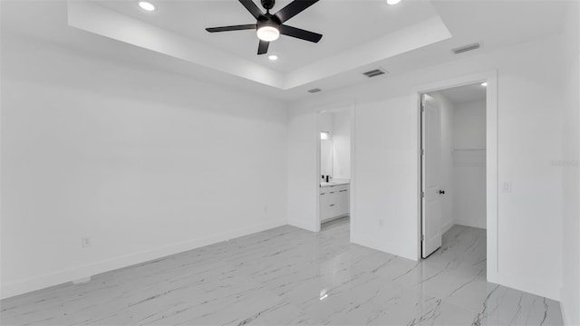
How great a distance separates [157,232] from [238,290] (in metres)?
1.72

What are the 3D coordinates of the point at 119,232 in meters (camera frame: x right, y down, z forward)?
(-2.28, 0.93, 3.37)

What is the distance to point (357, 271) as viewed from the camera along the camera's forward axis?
325cm

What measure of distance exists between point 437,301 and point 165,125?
4085mm

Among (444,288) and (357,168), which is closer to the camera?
(444,288)

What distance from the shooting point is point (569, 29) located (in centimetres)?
200

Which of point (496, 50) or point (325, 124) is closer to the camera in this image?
point (496, 50)

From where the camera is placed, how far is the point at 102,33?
265cm

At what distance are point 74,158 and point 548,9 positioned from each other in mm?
5039

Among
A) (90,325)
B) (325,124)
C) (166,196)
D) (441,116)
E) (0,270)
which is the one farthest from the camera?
(325,124)

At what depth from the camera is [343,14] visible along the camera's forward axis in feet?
9.02

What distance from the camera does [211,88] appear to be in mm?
4312

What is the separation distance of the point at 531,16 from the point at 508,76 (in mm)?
716

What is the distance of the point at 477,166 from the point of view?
5246 millimetres

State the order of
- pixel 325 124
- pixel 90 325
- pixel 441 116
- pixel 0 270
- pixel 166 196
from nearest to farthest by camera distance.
1. pixel 90 325
2. pixel 0 270
3. pixel 166 196
4. pixel 441 116
5. pixel 325 124

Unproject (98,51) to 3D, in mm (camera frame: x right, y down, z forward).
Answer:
(-2313, -1351, 3045)

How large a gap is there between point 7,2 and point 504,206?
535 centimetres

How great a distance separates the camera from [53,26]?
8.41ft

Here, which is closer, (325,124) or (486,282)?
(486,282)

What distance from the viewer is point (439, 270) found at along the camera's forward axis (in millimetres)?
3256

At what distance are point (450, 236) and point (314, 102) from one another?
3557 millimetres

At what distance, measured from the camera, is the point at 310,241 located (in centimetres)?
444

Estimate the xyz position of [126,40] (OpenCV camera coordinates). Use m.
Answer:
(-1.82, -1.37, 2.80)
